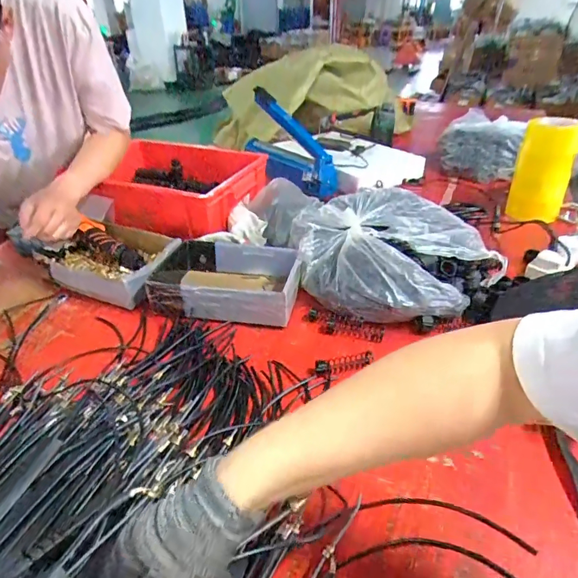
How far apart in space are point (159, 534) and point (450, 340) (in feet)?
0.744

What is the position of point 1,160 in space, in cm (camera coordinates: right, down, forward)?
(-59.9, -26.7, 88.9)

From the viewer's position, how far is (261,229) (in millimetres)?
920

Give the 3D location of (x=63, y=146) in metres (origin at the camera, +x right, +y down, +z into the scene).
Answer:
(-0.490, -0.310, 0.927)

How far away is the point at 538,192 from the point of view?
101.4 centimetres

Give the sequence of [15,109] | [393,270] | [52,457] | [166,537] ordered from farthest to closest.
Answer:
[15,109] > [393,270] > [52,457] > [166,537]

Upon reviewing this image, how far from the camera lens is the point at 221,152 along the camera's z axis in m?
1.101

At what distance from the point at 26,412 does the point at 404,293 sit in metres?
0.556

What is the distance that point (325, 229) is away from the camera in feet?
2.602

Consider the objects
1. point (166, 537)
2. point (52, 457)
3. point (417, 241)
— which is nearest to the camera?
point (166, 537)

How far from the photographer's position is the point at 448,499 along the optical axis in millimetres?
464

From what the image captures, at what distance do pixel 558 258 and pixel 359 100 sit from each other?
3.173ft

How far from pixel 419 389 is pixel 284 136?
1240 millimetres

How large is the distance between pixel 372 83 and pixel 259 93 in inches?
21.60

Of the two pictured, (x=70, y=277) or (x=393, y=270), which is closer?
(x=393, y=270)

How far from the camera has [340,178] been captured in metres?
1.177

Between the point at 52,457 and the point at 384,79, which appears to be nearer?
the point at 52,457

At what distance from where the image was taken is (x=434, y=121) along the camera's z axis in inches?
76.37

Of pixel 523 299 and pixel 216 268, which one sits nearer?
pixel 523 299

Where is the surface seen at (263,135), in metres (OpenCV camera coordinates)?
(-0.087, -0.529, 1.471)

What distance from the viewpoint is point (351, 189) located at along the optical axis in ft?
3.817

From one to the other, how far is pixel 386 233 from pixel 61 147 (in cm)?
72.1

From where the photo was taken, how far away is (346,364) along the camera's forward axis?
63.2cm
